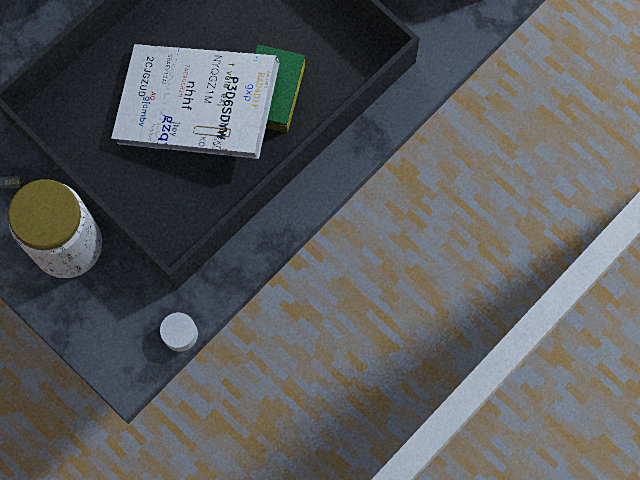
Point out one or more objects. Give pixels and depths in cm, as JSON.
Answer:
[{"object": "book", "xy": [196, 100], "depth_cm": 156.8}]

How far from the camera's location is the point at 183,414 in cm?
220.4

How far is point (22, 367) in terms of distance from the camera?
2225mm

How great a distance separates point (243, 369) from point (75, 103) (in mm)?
738

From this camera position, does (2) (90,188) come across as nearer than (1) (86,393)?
Yes

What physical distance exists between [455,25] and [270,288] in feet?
2.461

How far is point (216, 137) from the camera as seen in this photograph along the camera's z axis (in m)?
1.547

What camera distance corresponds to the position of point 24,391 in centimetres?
221.5

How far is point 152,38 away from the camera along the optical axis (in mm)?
1632

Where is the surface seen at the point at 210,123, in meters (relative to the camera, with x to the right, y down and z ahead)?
(-0.127, -0.135, 1.554)

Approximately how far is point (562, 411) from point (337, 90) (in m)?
0.839

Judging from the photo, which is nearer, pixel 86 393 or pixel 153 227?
pixel 153 227

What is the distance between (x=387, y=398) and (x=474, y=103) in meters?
0.539

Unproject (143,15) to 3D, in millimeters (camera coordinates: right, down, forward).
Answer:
(-216, -275, 1640)

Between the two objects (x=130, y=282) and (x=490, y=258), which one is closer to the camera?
(x=130, y=282)

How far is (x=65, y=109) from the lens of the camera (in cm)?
161.0

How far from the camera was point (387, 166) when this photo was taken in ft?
7.574

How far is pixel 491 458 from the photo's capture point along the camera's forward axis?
7.169 ft
